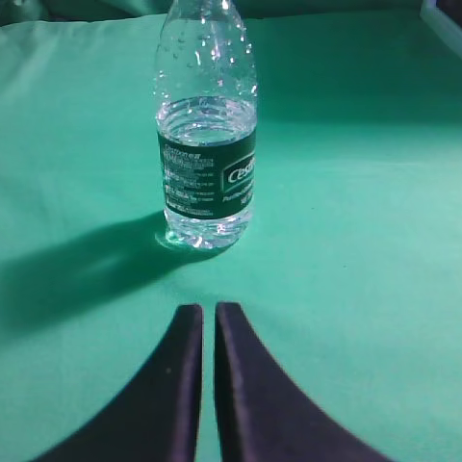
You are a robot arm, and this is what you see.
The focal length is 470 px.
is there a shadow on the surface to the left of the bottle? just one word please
yes

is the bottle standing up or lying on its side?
it's standing upright.

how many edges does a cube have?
twelve edges

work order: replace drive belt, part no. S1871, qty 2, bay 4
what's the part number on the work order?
S1871

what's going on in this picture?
a clear plastic bottle with a dark green label stands on a green surface, with the dark tips of a gripper in front of it.

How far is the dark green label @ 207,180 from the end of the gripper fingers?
16.7 centimeters

